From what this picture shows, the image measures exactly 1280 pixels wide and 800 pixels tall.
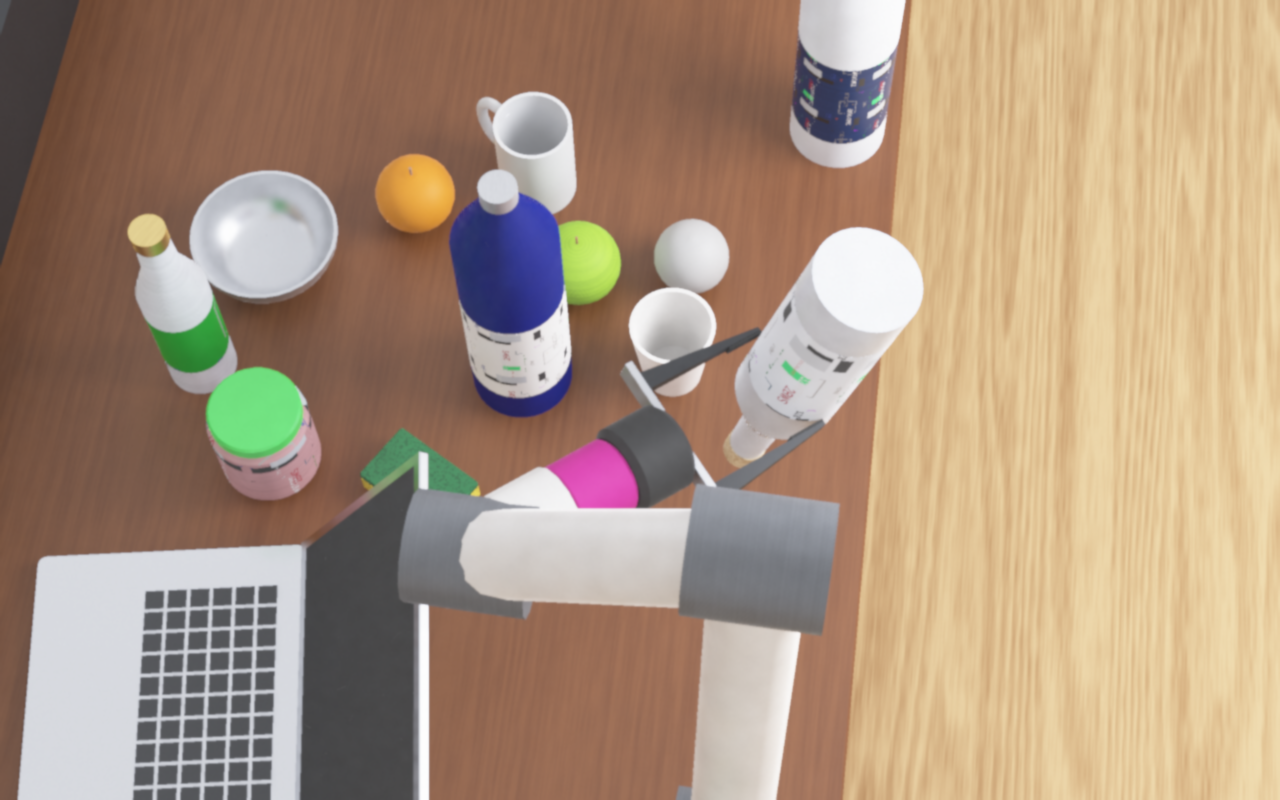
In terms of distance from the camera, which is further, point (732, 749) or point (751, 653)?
point (732, 749)

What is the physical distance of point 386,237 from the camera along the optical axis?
197.4 centimetres

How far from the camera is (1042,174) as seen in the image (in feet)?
9.35

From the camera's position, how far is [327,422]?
189.1 cm

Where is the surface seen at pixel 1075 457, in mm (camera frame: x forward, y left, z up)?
(2667, -540, -71)

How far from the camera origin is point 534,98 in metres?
1.93

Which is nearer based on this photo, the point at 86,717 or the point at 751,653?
the point at 751,653

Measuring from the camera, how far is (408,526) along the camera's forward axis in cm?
139.9

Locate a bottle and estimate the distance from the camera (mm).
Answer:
(823, 338), 1419 mm

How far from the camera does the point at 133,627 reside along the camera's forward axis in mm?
1796

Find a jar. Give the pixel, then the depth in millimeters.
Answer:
(263, 434), 1779 millimeters

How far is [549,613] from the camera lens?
1.81m

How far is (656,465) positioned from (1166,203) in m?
1.56

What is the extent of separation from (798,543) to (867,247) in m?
0.29

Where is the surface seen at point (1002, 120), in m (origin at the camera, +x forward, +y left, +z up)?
(2.888, -0.487, 0.375)

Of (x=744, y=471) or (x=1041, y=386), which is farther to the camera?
(x=1041, y=386)

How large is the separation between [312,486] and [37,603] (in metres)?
0.25

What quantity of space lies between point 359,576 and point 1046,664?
110.4cm

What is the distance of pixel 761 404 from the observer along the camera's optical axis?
153.1cm
